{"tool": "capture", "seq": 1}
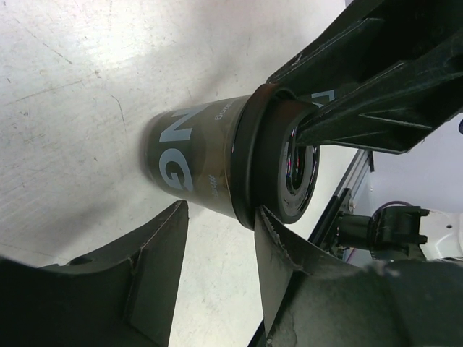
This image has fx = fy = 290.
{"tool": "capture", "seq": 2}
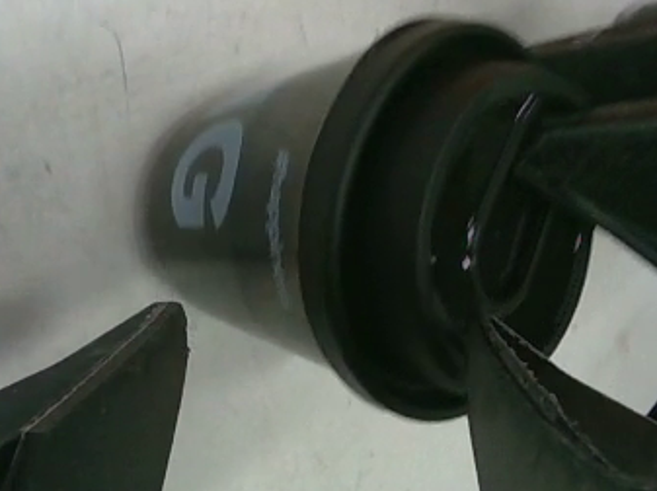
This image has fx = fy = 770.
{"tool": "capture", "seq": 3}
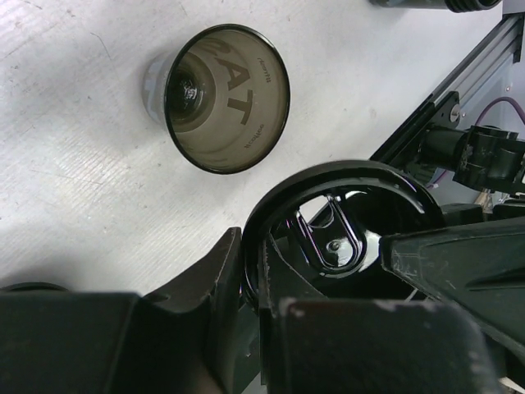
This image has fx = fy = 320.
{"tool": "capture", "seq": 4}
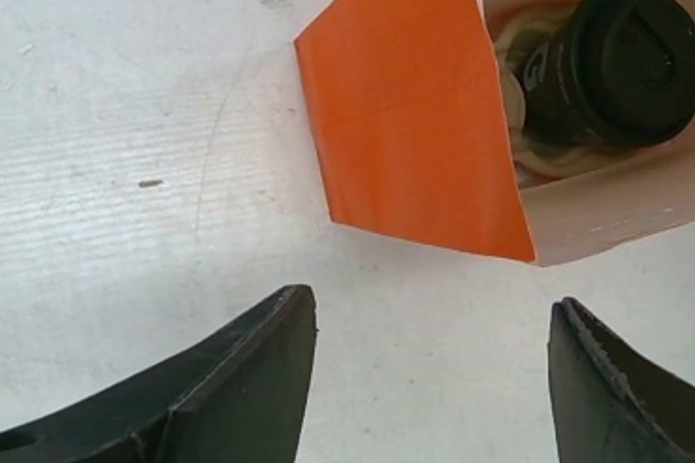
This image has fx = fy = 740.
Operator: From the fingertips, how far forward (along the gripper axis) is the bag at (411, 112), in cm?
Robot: Close to 12.2 cm.
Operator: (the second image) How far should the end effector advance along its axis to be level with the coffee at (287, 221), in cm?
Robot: Estimated 1.5 cm.
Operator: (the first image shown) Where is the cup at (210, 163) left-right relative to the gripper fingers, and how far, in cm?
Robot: Looks like 0.6 cm to the left.
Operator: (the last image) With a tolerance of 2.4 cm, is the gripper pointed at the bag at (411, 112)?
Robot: nope
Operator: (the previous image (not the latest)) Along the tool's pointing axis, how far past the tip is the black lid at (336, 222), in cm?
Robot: Roughly 0.7 cm ahead of the tips.
